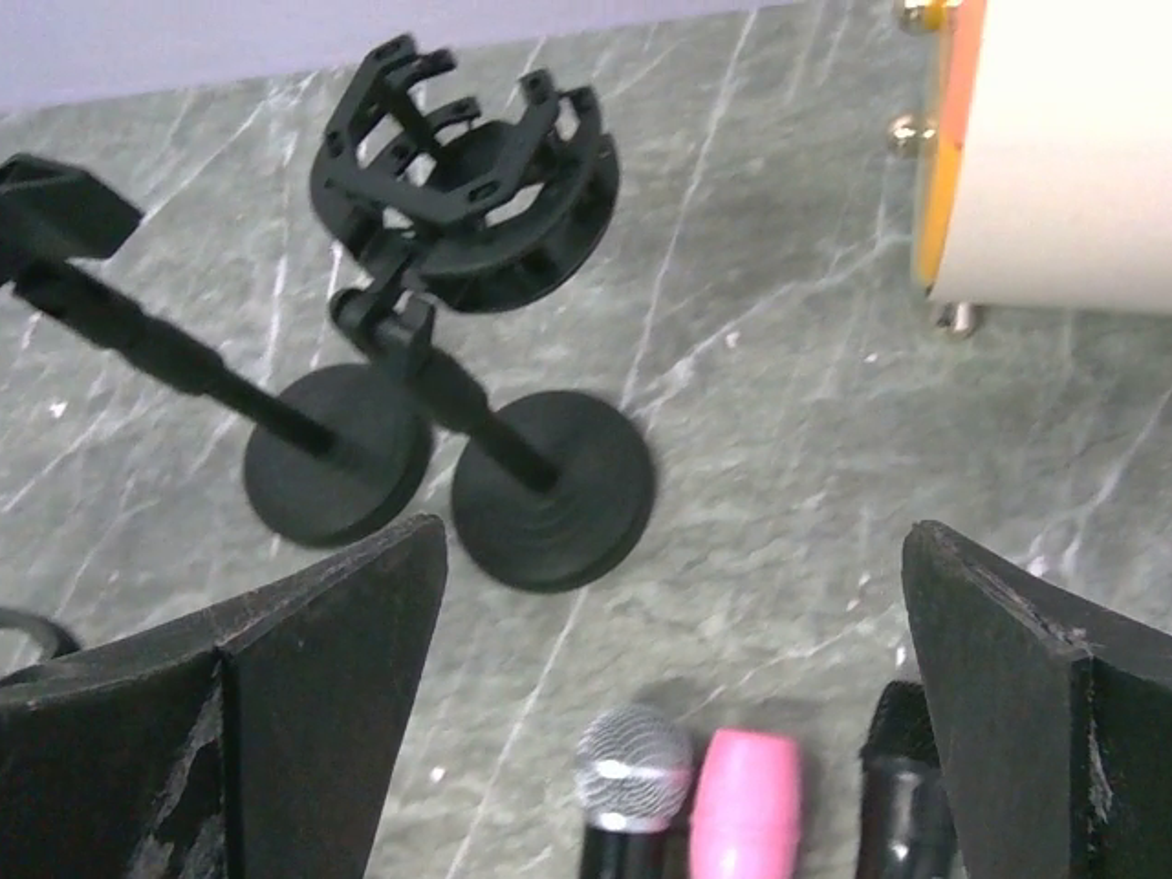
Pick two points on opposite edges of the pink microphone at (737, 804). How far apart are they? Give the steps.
Physical span: about 4.2 cm
Endpoints: (694, 803), (798, 807)
Span in the image = sqrt((798 - 694)^2 + (807 - 803)^2) = 104 px
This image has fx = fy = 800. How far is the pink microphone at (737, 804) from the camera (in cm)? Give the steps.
Distance from the camera = focal length * physical span / span in the image = 800 * 4.2 / 104 = 32.3 cm
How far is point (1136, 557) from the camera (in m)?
0.364
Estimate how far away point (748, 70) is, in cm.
51.4
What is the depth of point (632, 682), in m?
0.382
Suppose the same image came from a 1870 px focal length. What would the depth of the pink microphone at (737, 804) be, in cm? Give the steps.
Distance from the camera = focal length * physical span / span in the image = 1870 * 4.2 / 104 = 75.5 cm
